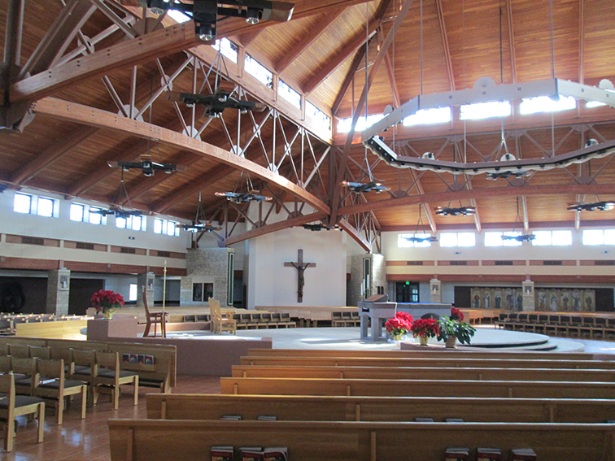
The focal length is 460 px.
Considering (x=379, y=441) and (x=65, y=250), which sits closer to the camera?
(x=379, y=441)

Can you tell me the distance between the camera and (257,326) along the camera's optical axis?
16749 mm

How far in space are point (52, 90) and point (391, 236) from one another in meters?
20.2

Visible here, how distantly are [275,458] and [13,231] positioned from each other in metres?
16.4

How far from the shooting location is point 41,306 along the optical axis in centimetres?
1926

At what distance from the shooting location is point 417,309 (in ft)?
41.8

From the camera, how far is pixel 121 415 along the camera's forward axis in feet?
17.2

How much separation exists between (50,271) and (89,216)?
251 cm

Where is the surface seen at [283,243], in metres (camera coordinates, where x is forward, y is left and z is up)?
(21.99, 1.14, -0.62)

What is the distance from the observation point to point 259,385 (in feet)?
12.4

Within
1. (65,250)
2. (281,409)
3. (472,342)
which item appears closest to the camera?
(281,409)

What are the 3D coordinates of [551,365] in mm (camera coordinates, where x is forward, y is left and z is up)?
(5079, -2713, -1499)

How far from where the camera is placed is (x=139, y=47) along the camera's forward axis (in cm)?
635

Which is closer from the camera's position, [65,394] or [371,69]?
[65,394]

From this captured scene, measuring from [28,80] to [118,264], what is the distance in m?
13.2

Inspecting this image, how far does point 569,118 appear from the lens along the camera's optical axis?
584 inches

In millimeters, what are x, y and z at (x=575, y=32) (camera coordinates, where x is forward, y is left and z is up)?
(13695, -7988, 5890)

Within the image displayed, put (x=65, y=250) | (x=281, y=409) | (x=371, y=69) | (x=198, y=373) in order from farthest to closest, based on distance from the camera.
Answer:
1. (x=65, y=250)
2. (x=371, y=69)
3. (x=198, y=373)
4. (x=281, y=409)

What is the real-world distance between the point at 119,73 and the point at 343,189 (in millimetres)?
11245

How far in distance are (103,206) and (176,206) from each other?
3444 millimetres

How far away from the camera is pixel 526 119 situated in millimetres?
15446

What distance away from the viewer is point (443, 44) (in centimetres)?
1463

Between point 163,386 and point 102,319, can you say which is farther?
point 102,319
